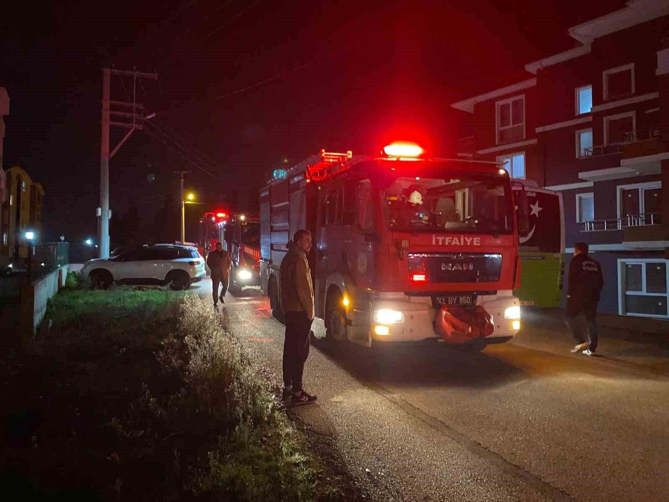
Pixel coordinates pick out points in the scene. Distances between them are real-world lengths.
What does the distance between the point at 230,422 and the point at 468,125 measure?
102ft

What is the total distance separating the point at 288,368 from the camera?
608 centimetres

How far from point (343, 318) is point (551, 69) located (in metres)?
20.3

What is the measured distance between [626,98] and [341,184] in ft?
53.9

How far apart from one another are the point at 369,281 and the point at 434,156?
220 centimetres

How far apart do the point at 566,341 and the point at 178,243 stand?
55.9 feet

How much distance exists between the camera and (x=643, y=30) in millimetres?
19406

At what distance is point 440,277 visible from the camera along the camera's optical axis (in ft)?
24.5

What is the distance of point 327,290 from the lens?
8.80 m

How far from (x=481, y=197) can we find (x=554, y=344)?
3913 millimetres

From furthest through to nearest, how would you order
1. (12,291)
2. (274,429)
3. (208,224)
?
1. (208,224)
2. (12,291)
3. (274,429)

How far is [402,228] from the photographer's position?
24.1ft

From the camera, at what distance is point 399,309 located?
23.7 ft

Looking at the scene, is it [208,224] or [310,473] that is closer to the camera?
[310,473]

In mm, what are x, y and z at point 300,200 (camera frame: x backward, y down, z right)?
(-10195, -947, -641)

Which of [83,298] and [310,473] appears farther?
[83,298]

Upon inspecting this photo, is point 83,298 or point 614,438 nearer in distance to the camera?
point 614,438

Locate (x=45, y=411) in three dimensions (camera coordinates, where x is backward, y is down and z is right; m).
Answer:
(-5.29, 1.56, -2.82)

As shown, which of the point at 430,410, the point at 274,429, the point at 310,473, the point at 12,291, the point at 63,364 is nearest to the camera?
the point at 310,473

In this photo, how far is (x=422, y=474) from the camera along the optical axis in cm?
411

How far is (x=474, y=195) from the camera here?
8055mm

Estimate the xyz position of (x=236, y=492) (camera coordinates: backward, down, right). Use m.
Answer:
(-3.53, 1.57, -0.63)

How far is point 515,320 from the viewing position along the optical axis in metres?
7.85
